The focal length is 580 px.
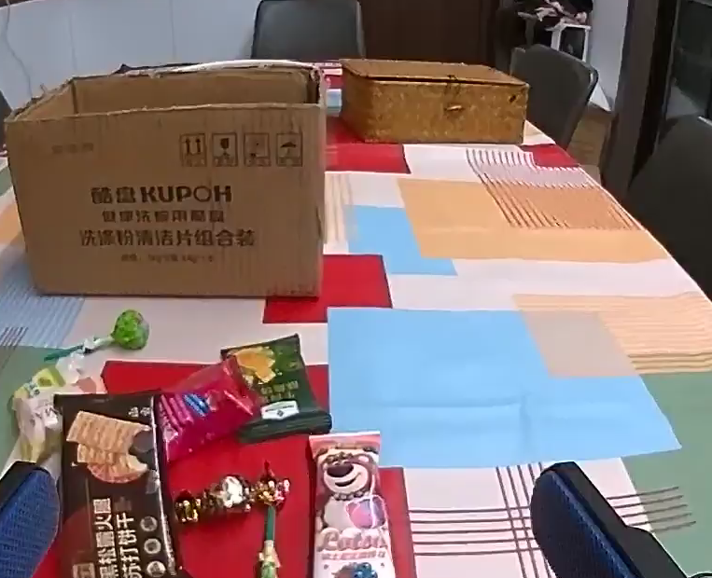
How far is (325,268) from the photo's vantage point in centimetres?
48.5

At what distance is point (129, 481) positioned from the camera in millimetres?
254

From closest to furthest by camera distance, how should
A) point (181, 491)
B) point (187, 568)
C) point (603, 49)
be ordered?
point (187, 568), point (181, 491), point (603, 49)

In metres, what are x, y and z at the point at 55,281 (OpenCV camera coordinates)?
(-0.241, -0.007, 0.418)

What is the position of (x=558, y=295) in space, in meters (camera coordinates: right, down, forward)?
(0.172, 0.006, 0.467)

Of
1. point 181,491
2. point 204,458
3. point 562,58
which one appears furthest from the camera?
point 562,58

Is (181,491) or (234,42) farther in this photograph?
(234,42)

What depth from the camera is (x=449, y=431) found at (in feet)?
1.089

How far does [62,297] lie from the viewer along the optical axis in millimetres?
428

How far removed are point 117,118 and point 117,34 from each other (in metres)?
2.044

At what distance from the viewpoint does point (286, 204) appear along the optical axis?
0.395 m

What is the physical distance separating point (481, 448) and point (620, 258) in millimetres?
308

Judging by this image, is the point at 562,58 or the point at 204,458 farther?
the point at 562,58

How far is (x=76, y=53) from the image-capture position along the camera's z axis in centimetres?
200.6

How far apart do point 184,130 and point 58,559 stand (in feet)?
0.898

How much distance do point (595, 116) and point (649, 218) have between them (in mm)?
1614

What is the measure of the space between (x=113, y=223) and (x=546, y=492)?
1.224 feet

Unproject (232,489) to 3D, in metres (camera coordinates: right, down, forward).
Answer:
(-0.058, 0.098, 0.263)

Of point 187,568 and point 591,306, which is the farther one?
point 591,306

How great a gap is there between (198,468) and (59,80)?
2.103 m

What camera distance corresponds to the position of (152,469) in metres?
0.262

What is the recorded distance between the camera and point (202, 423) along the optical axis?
0.300 m

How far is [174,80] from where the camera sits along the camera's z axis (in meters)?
0.479
